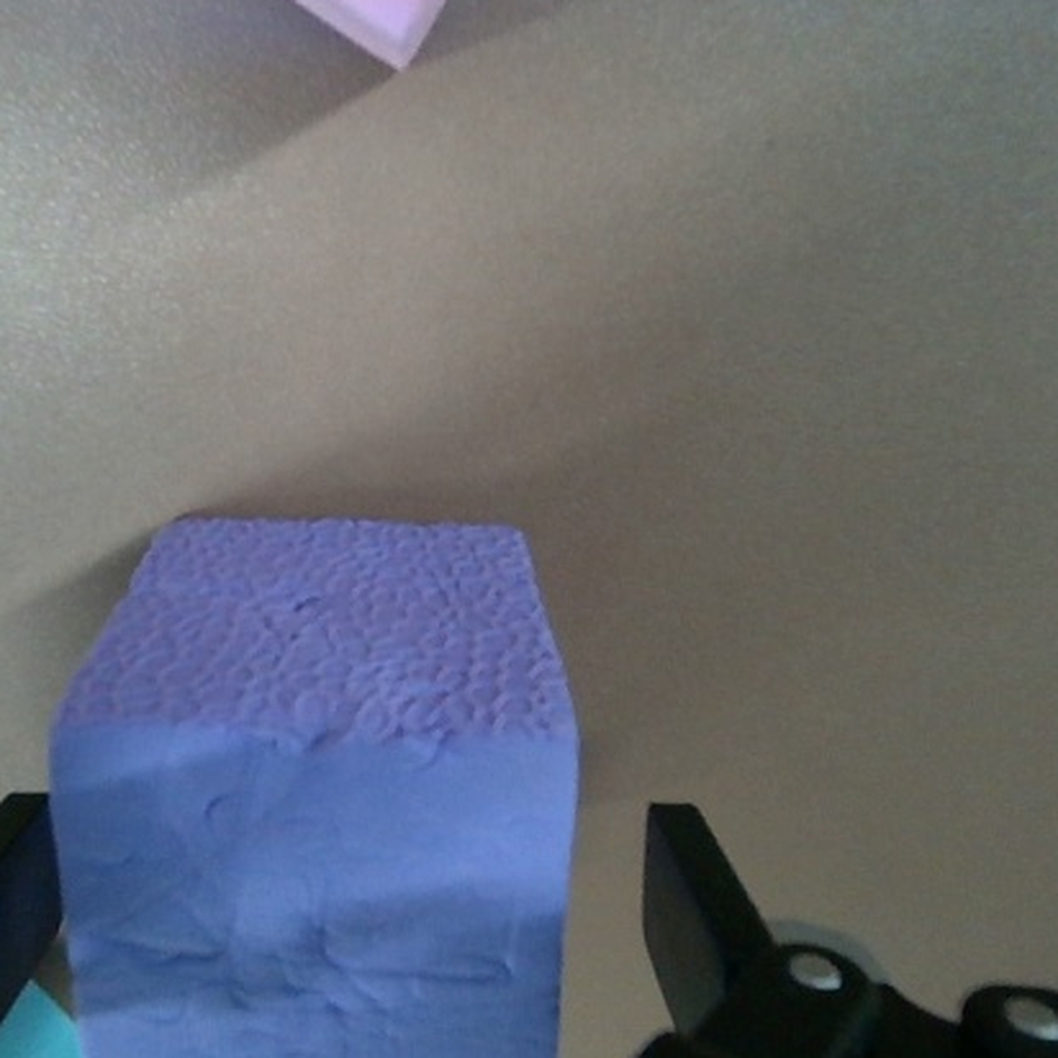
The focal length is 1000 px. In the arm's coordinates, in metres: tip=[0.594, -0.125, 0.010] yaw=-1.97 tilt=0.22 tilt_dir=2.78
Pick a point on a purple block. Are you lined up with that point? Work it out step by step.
Purple block: at (317, 815)
Going straight down, the gripper lands at: (358, 791)
Error right in the picture ≈ -0.001 m
Error up in the picture ≈ 0.040 m (measured parallel to the ground, though from here the point appears below the landing spot)
Picture right, in the arm's axes = (cos(yaw), sin(yaw)) = (cos(-1.97), sin(-1.97)) = (-0.389, -0.921)
Picture up, in the arm's axes = (-sin(yaw), cos(yaw)) = (0.921, -0.389)
Move = error right * picture right + error up * picture up = -0.001 * (-0.389, -0.921) + 0.040 * (0.921, -0.389) = (0.037, -0.015) m
Target = tip + move = (0.594, -0.125) + (0.037, -0.015) = (0.631, -0.140) m
Length of the move = sqrt(0.037^2 + (-0.015)^2) = 0.040 m
Lined up (within 0.02 m)? 0.040 >= 0.02, so no
